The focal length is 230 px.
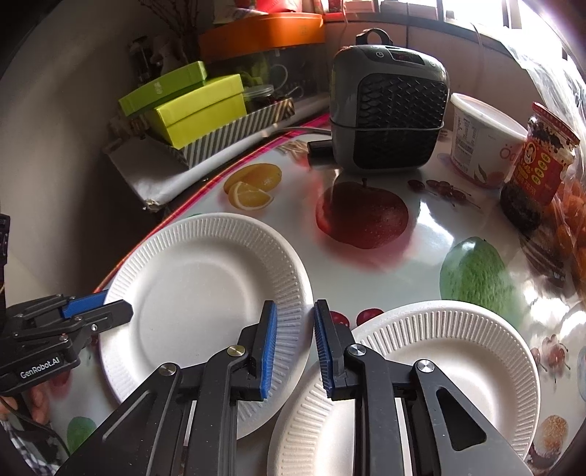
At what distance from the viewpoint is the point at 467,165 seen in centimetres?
19.9

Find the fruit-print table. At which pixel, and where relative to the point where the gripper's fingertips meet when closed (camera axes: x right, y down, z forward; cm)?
(421,264), offset (9.6, -2.5, 2.1)

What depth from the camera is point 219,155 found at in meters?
0.316

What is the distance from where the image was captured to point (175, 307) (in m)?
0.149

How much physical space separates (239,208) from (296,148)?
0.120 m

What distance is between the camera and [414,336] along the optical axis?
0.351ft

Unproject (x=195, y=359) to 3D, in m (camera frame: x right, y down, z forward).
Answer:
(-0.063, 0.072, 0.125)

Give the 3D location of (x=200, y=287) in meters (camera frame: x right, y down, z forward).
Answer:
(-0.068, 0.028, 0.156)

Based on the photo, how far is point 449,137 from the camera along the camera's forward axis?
272 mm

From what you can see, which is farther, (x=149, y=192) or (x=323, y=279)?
(x=149, y=192)

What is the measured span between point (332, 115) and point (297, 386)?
207mm

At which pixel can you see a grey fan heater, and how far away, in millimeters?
[388,109], 148 millimeters

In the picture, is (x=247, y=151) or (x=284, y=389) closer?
(x=284, y=389)

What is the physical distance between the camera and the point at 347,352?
7.7cm

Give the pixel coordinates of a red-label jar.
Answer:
[541, 161]

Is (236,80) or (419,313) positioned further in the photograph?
(236,80)

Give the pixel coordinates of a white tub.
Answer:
(480,139)

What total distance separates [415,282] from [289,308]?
0.092 metres

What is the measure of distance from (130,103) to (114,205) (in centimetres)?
71.8

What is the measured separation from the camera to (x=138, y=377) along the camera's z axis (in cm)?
11.3

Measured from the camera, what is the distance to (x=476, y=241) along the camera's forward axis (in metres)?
0.152
